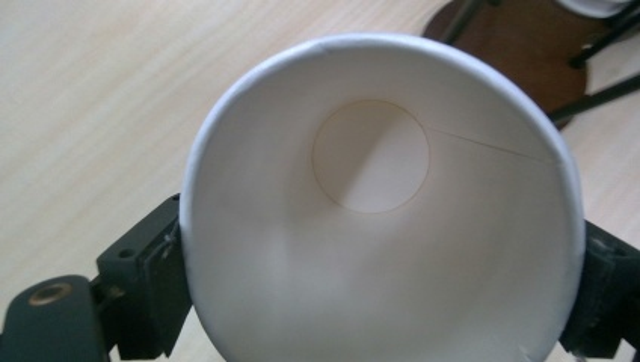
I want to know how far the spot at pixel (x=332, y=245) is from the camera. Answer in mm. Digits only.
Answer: 126
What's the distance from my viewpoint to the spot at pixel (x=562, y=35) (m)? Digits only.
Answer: 0.21
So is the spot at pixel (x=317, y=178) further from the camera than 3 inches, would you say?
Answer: yes
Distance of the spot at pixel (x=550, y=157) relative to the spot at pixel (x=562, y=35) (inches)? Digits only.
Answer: 8
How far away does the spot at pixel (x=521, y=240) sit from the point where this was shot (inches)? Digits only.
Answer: 3
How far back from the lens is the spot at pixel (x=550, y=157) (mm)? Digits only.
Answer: 65
